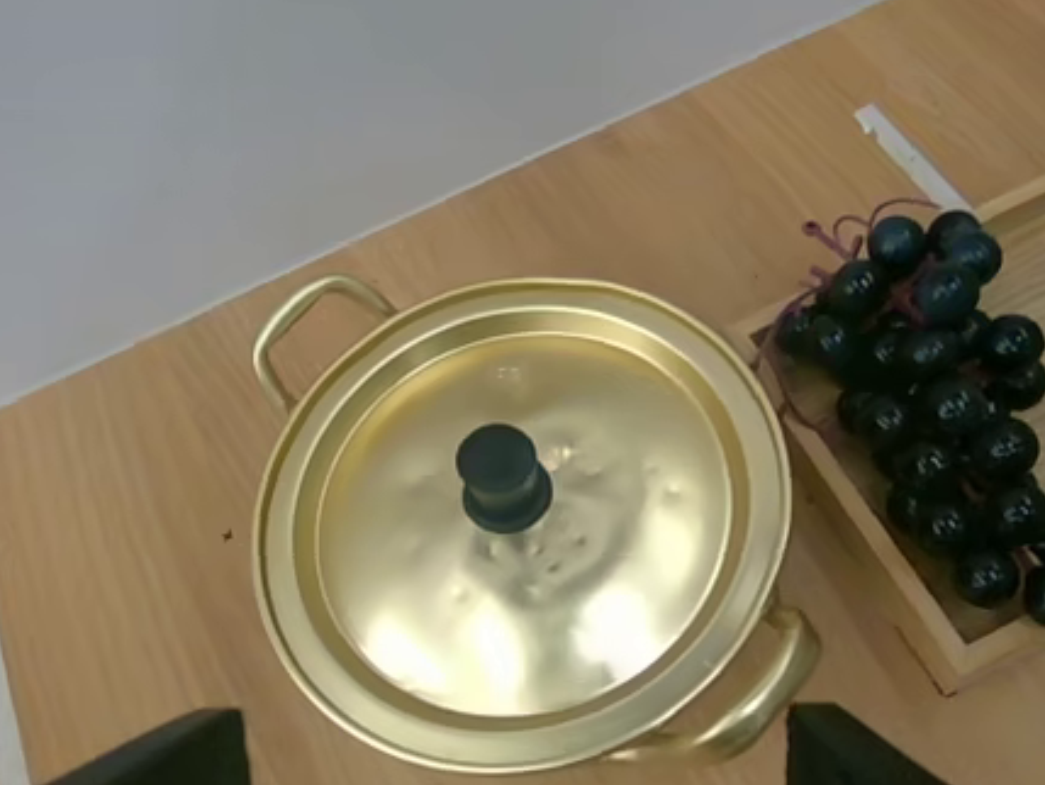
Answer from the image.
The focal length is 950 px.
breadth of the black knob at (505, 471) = 2.4 centimeters
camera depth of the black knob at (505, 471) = 27.0 centimeters
